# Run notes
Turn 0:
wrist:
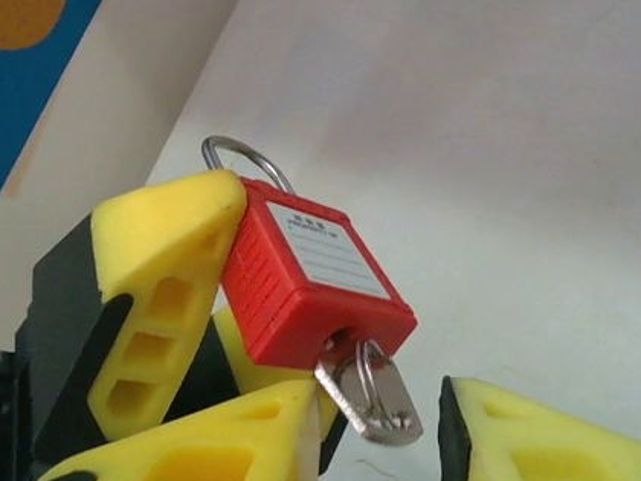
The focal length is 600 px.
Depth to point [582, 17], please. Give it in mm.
311 mm
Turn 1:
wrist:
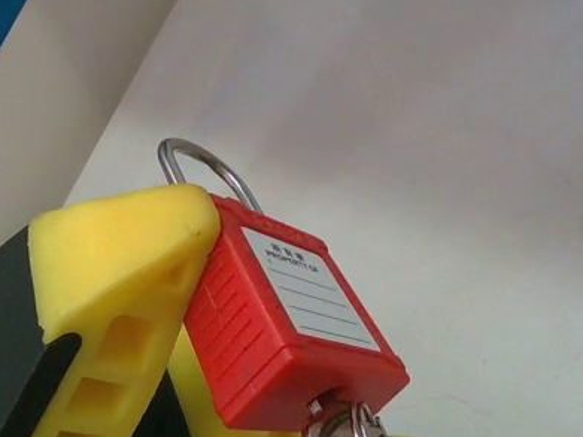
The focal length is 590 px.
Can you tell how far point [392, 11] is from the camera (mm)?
403 mm
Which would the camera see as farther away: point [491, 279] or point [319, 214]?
Point [319, 214]
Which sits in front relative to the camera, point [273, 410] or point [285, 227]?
Point [273, 410]
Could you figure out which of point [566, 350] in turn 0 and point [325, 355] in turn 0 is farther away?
Point [566, 350] in turn 0
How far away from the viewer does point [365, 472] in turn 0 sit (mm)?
322 mm
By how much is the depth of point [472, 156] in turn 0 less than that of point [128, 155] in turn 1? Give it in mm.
280 mm
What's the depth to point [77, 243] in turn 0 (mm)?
154 mm
